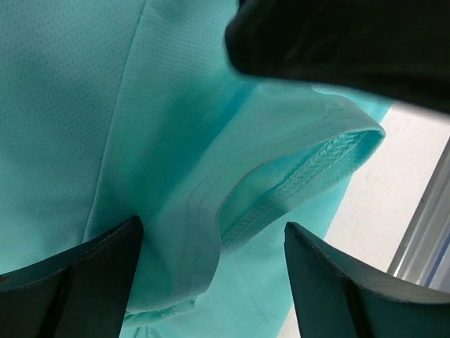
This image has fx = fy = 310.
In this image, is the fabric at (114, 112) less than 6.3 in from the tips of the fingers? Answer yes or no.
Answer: Yes.
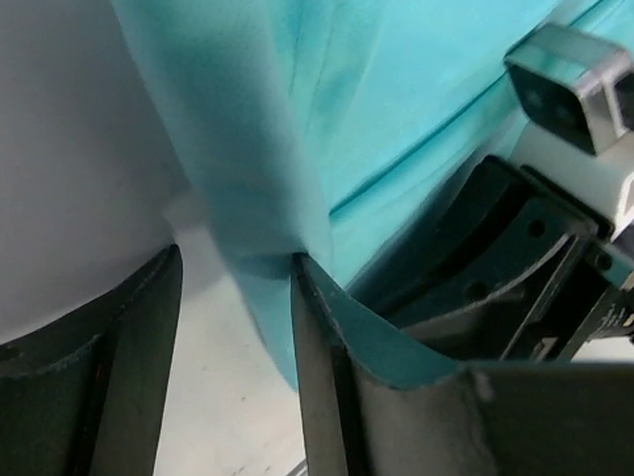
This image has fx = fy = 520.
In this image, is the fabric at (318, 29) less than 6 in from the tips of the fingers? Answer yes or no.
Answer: Yes.
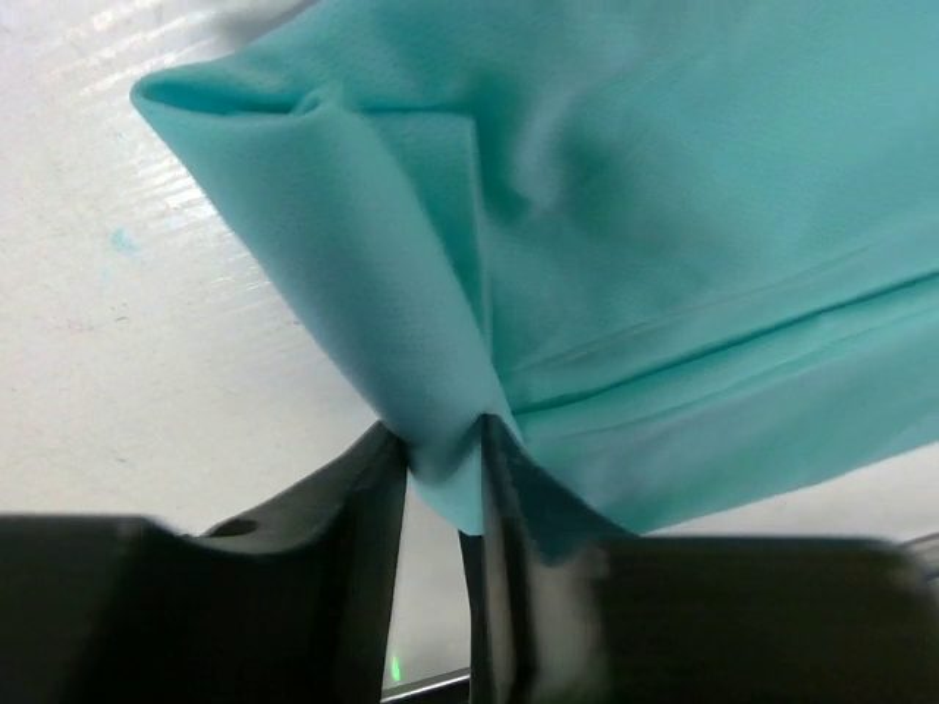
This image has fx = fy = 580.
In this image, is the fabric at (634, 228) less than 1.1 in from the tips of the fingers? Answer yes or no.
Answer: No.
